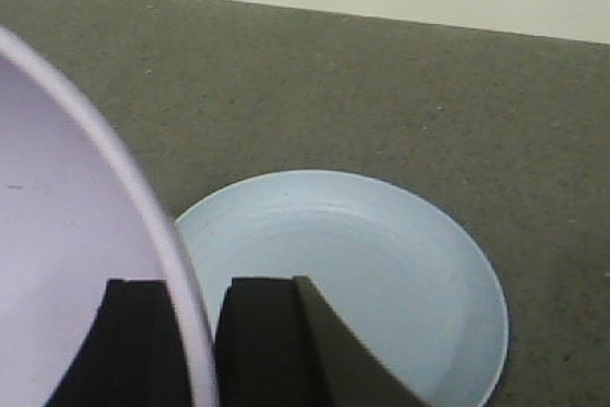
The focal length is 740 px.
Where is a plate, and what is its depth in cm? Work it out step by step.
Location: (402, 273)
Endpoints: (188, 209), (507, 338)
Span in the image = √((507 - 188)² + (338 - 209)²) = 344 px
Actual span ≈ 21.2 cm
Depth = focal length · actual span / span in the image = 740 · 21.2 / 344 = 45.6 cm
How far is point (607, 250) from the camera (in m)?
0.507
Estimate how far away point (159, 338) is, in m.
0.095
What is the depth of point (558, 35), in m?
0.710
